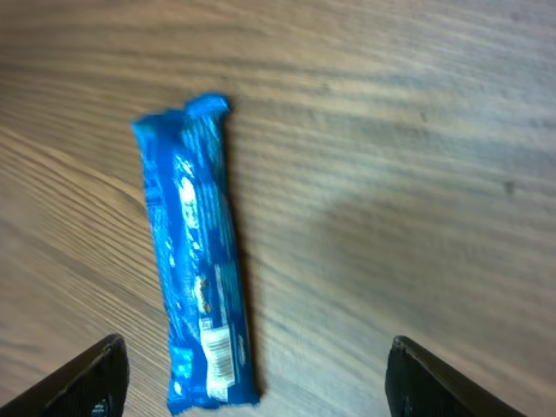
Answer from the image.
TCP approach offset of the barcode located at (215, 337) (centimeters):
10.1
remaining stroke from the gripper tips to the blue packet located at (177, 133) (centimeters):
14.3
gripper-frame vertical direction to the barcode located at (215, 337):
down
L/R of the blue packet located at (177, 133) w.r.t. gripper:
left
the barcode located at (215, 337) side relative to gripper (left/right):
left
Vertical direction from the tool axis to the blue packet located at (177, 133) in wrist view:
up
